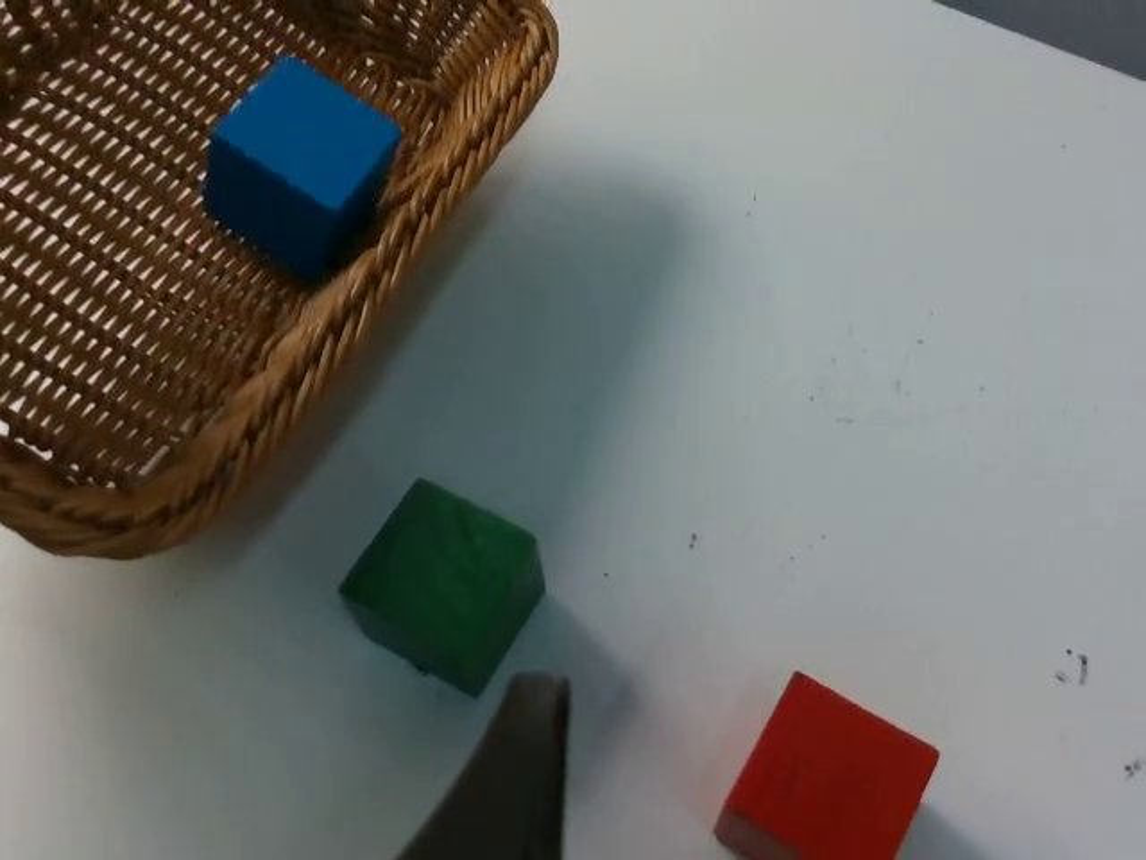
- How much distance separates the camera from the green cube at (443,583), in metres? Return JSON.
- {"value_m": 0.361}
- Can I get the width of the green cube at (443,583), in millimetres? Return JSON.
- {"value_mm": 64}
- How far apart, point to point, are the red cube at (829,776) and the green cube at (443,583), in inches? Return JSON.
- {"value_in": 5.3}
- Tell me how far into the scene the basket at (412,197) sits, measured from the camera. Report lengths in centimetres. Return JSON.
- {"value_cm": 41.0}
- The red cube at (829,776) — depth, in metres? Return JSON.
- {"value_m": 0.328}
